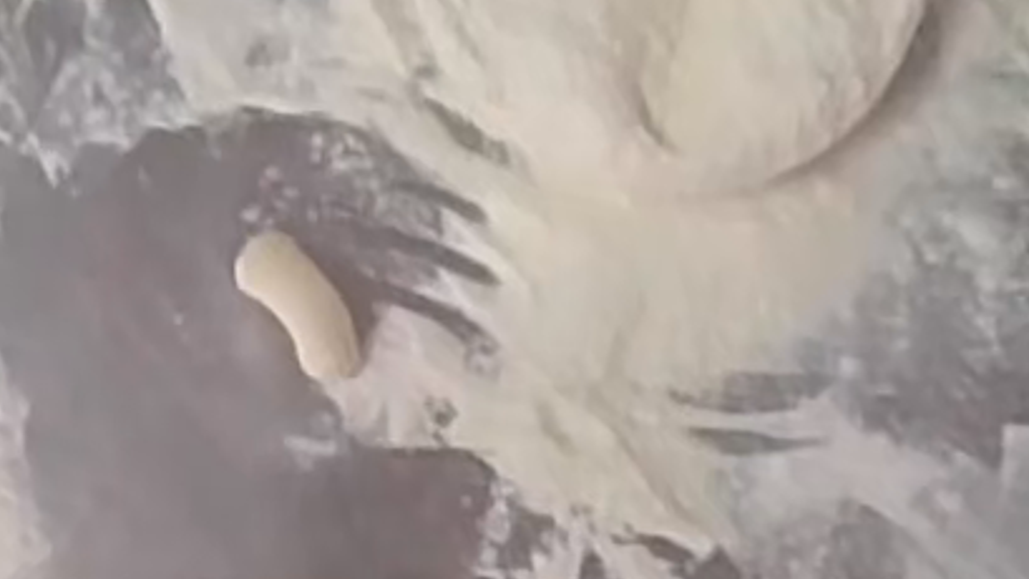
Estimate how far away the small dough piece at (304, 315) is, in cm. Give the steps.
Edge pixels: (248, 237), (356, 373)
Physical span ≈ 6.4 cm
Span in pixels = sqrt((356 - 248)^2 + (373 - 237)^2) = 174 px
Focal length ≈ 1540 px
Distance from the camera = focal length * physical span / span in pixels = 1540 * 6.4 / 174 = 56.6 cm
